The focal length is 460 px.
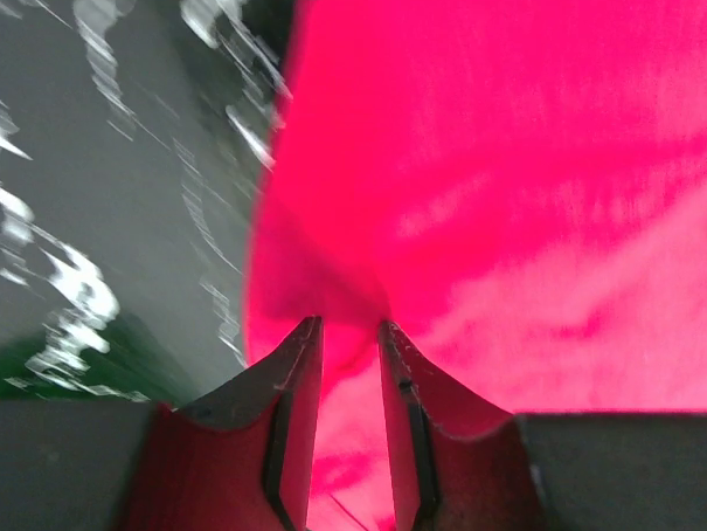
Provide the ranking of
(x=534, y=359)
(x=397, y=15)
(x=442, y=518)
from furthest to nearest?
(x=534, y=359), (x=397, y=15), (x=442, y=518)

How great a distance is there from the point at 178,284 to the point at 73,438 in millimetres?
124

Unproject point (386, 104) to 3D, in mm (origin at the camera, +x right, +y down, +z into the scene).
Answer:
(8, -41, 117)

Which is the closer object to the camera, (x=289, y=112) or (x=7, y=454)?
(x=7, y=454)

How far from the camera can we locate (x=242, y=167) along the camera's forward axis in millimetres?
129

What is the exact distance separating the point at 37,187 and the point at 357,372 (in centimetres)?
11.7

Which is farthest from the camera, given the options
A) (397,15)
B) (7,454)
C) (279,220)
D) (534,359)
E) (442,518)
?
(534,359)

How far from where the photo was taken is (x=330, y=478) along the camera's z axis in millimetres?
196

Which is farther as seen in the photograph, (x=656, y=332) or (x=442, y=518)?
(x=656, y=332)

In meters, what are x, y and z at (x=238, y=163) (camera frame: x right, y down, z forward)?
(-0.032, -0.029, 0.128)

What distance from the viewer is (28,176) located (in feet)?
0.43

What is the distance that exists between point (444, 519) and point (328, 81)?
9.8 centimetres

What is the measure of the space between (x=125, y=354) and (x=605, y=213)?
0.554 feet

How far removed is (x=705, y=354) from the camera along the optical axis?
160 millimetres

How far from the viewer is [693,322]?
0.15 metres

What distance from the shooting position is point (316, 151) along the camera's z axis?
12.4cm

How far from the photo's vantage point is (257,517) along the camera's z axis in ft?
0.21

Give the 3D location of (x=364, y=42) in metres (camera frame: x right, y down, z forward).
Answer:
(0.003, -0.053, 0.109)

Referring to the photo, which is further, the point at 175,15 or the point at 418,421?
the point at 175,15

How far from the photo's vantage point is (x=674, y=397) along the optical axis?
17.1cm

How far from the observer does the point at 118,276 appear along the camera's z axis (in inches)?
5.87

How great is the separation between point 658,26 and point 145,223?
146 millimetres
